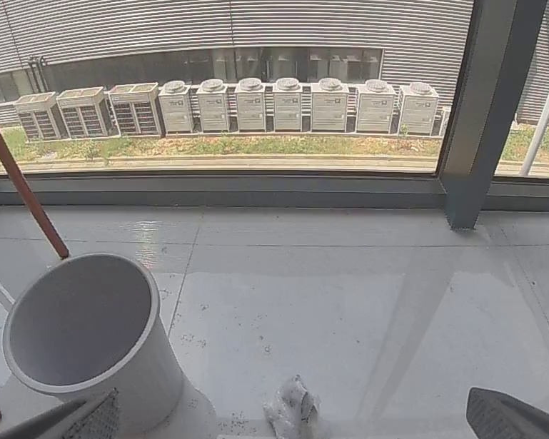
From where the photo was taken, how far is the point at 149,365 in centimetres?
46.3

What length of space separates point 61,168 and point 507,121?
1209mm

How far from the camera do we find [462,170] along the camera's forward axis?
819 mm

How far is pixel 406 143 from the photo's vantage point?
91.8 centimetres

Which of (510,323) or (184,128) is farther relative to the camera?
(184,128)

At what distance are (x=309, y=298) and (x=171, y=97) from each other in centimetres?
58.6

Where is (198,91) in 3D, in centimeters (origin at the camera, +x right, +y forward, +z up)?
(-18.9, 87.3, 31.1)

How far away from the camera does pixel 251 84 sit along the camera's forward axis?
33.56 inches

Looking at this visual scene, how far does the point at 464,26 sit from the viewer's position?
713 millimetres

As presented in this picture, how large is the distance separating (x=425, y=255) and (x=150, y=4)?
0.851m

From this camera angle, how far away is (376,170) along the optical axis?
3.203ft

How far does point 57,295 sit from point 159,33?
0.603 m

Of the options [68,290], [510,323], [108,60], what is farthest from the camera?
[108,60]

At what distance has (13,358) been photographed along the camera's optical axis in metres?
0.406

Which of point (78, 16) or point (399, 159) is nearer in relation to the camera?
point (78, 16)

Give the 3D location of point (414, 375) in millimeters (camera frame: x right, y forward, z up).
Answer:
(249, 610, -282)

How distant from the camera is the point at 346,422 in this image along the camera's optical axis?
55.8cm

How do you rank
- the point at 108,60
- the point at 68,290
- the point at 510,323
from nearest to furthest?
the point at 68,290 < the point at 510,323 < the point at 108,60

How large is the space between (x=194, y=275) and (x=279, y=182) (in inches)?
13.17

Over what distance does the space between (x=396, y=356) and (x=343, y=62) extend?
0.637 m

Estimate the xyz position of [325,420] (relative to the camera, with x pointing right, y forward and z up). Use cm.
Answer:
(8.1, 56.1, -33.1)

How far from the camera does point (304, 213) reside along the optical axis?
3.136ft

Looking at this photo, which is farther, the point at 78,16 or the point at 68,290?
the point at 78,16
